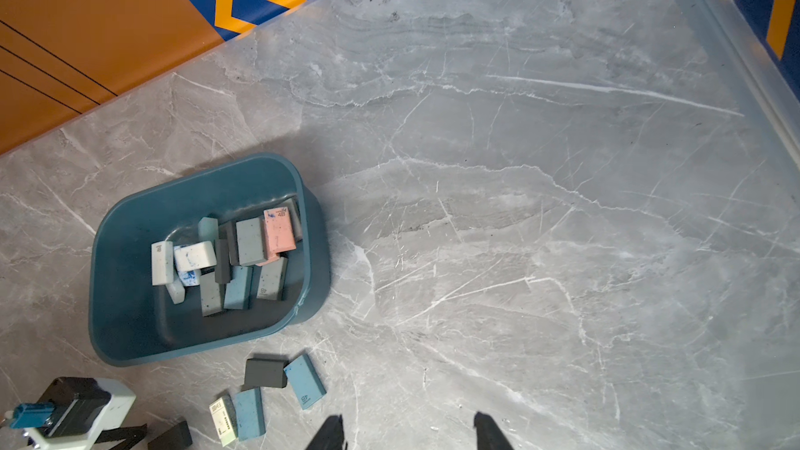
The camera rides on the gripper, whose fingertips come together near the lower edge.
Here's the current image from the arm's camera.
Question: Tell me which way, left or right, the TCP should go for the storage box near <129, 301>.
Answer: From what I can see, left.

Question: Find the depth of the storage box near <129, 301>. (in m)
Answer: It's about 0.332 meters away.

